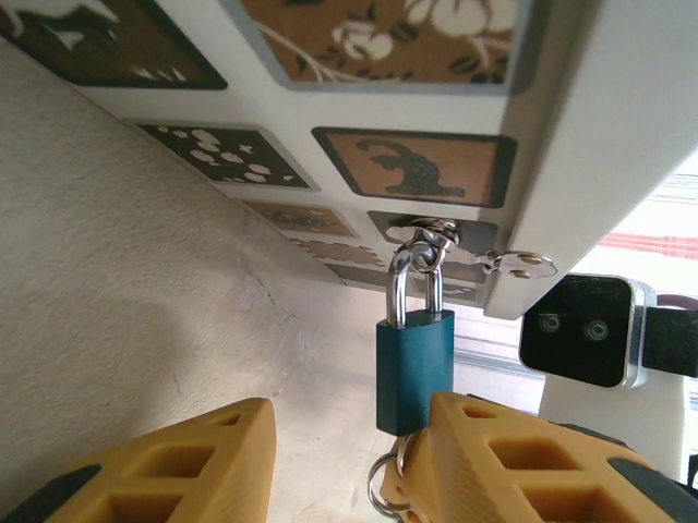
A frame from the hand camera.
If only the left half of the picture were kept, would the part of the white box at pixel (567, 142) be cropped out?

Yes

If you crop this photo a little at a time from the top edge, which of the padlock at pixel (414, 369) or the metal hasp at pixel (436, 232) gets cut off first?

The metal hasp

